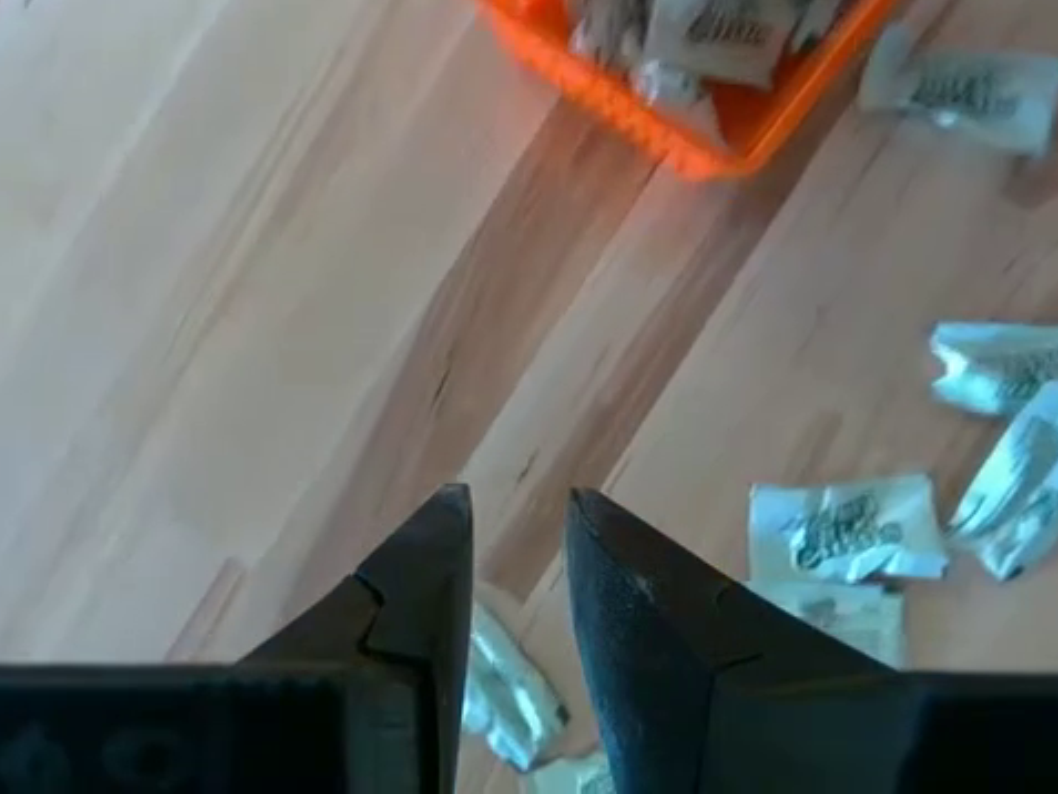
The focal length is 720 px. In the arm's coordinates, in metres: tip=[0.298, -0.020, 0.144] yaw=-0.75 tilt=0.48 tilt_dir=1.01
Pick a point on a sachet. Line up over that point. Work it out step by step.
Sachet: at (511, 688)
Going straight down, the gripper lands at: (532, 504)
Gap right in the picture ≈ -0.008 m
Gap up in the picture ≈ -0.063 m
Picture right, in the arm's axes = (cos(yaw), sin(yaw)) = (cos(-0.75), sin(-0.75)) = (0.732, -0.682)
Picture up, in the arm's axes = (-sin(yaw), cos(yaw)) = (0.682, 0.732)
Move = gap right × picture right + gap up × picture up = -0.008 × (0.732, -0.682) + (-0.063) × (0.682, 0.732) = (-0.049, -0.041) m
Goal = tip + move = (0.298, -0.020) + (-0.049, -0.041) = (0.249, -0.061) m
Distance to move = √((-0.049)² + (-0.041)²) = 0.064 m
Lined up before the move (within 0.02 m)? 0.064 ≥ 0.02, so no
